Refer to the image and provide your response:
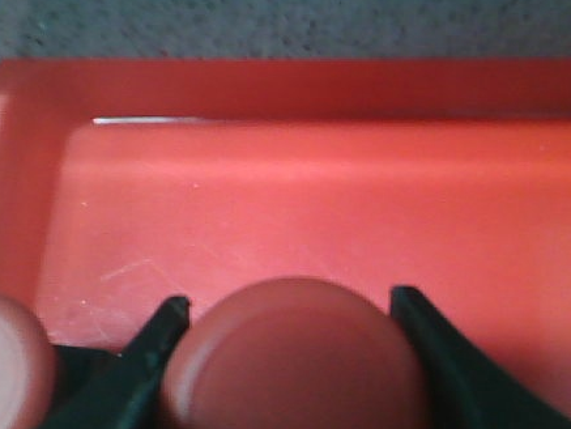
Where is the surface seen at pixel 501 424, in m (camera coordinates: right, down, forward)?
(0.024, 0.023, 0.074)

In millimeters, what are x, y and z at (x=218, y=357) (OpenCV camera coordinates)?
(-9, 19, 86)

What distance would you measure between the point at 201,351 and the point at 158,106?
0.519 ft

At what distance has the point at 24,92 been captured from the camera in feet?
0.707

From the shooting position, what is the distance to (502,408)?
0.252ft

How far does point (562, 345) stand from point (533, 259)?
0.093 feet

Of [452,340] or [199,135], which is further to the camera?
[199,135]

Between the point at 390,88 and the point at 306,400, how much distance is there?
0.148 meters

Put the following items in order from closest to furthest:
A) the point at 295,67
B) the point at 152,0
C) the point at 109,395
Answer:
the point at 109,395 < the point at 152,0 < the point at 295,67

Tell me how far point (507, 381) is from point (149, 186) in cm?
16.9

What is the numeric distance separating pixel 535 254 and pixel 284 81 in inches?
3.99

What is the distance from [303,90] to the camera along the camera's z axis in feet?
0.709

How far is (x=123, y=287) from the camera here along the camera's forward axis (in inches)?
8.58

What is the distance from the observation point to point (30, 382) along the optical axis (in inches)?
5.24

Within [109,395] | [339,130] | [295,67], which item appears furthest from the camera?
[339,130]

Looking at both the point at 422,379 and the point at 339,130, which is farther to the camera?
the point at 339,130

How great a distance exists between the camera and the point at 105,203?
229mm

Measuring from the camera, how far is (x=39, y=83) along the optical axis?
216 millimetres

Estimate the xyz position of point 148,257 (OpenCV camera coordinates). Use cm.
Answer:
(-4.7, 1.4, 22.2)

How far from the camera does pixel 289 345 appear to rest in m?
0.087

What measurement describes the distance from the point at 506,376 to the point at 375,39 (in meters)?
0.113

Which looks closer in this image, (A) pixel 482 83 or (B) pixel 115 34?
(B) pixel 115 34

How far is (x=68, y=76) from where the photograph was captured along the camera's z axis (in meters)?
0.213
